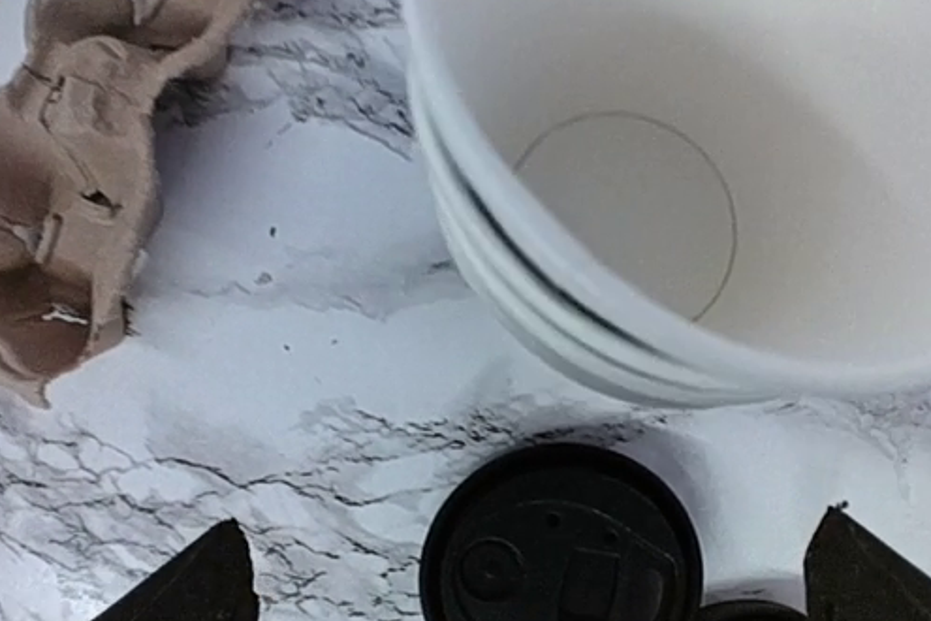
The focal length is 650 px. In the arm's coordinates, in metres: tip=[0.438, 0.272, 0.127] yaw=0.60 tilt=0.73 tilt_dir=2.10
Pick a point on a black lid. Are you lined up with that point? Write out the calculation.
Black lid: pixel (563, 561)
Spot straight below the gripper: (509, 497)
Error right in the picture ≈ 0.015 m
Error up in the picture ≈ -0.020 m
Picture right, in the arm's axes = (cos(yaw), sin(yaw)) = (cos(0.60), sin(0.60)) = (0.825, 0.565)
Picture up, in the arm's axes = (-sin(yaw), cos(yaw)) = (-0.565, 0.825)
Move = error right * picture right + error up * picture up = 0.015 * (0.825, 0.565) + (-0.020) * (-0.565, 0.825) = (0.024, -0.008) m
Goal = tip + move = (0.438, 0.272) + (0.024, -0.008) = (0.462, 0.264) m
Length of the move = sqrt(0.024^2 + (-0.008)^2) = 0.025 m
Lined up (within 0.02 m)? 0.025 >= 0.02, so no
